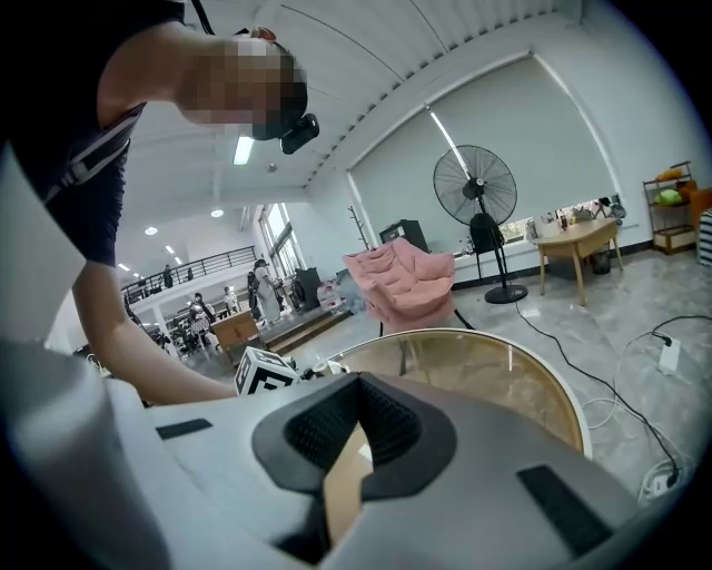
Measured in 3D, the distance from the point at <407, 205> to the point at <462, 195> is 4.0 feet.
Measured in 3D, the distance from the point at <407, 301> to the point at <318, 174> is 11.2 feet.
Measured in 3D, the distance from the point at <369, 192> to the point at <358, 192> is 0.9 feet.
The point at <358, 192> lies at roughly 9.5 feet from the camera.
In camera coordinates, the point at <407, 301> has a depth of 3.1 feet.
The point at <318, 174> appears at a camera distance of 10.0 feet.
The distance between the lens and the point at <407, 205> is 7.9 feet.
